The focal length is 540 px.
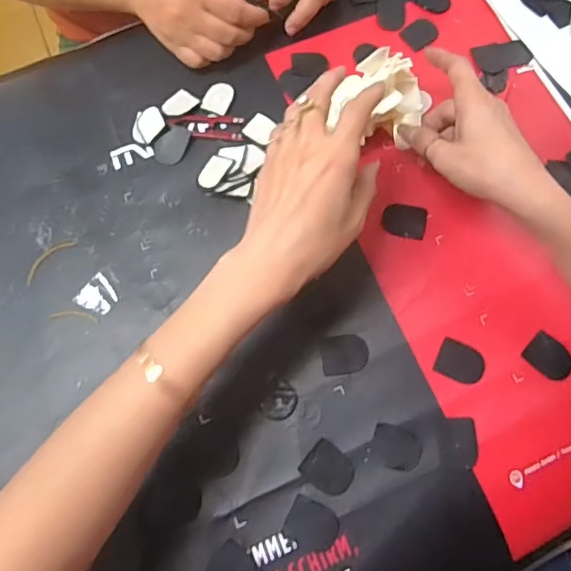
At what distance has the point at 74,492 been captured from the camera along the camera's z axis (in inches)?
11.46

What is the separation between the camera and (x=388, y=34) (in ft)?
1.547

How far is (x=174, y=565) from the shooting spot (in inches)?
15.19

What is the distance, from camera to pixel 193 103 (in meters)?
0.465

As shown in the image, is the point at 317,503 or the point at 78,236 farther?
the point at 78,236

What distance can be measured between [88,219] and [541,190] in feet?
1.137

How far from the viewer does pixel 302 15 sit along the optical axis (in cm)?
45.2

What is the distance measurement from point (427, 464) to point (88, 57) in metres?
0.444

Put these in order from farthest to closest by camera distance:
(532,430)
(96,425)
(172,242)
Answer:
(172,242) > (532,430) > (96,425)

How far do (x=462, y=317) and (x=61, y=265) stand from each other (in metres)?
0.315

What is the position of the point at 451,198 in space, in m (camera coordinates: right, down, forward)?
(0.138, -0.073, 0.426)

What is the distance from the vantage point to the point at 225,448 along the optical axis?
0.403 m

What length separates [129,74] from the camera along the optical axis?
473 millimetres

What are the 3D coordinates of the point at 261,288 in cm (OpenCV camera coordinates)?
(-1.3, 0.0, 32.2)

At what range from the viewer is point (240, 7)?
16.85 inches

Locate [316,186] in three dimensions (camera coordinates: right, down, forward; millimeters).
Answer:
(20, -62, 324)

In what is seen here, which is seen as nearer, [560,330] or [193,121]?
[560,330]

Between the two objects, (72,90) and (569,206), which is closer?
(569,206)

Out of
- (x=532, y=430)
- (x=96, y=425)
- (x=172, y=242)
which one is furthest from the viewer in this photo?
(x=172, y=242)

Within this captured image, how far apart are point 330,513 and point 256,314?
15.4cm

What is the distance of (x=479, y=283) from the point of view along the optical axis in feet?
1.348

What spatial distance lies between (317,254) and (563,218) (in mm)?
157
